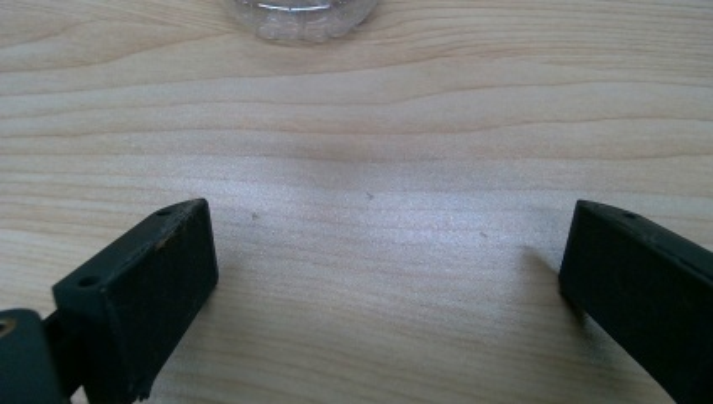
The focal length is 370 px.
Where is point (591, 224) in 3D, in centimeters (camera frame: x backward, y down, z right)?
(-7.5, 0.5, 4.9)

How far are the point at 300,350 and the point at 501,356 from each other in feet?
0.162

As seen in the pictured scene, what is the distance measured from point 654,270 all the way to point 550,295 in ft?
0.114

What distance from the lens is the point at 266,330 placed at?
91 millimetres

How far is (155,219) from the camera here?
0.075 metres

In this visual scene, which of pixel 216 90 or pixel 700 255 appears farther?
pixel 216 90

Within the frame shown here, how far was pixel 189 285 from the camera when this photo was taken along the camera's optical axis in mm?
76

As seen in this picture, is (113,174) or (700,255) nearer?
(700,255)

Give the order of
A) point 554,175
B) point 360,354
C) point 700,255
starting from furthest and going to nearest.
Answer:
point 554,175
point 360,354
point 700,255

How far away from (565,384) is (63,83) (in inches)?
7.02

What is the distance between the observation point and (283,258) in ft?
0.326

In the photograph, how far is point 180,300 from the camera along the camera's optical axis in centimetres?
7.4

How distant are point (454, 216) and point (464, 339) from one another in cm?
3.3

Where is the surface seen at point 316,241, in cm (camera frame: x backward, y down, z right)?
(-10.1, 1.1, -1.1)

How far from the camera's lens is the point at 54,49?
0.133 meters

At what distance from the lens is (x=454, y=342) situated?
9.0 centimetres

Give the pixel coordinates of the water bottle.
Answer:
(298, 17)

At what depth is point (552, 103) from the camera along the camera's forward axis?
12.2cm
